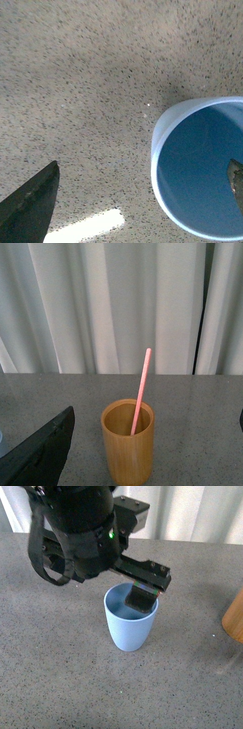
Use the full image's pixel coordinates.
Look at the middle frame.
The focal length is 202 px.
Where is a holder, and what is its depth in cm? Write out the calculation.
Location: (127, 445)
Edge pixels: (104, 442), (153, 442)
Span in the image = 153 − 104 = 49 px
Physical span ≈ 7.3 cm
Distance = focal length × physical span / span in the image = 202 × 7.3 / 49 = 30.1 cm
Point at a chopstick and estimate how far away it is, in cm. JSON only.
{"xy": [142, 389], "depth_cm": 32.3}
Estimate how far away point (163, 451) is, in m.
0.399
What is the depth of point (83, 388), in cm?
59.2
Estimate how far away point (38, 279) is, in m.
0.502
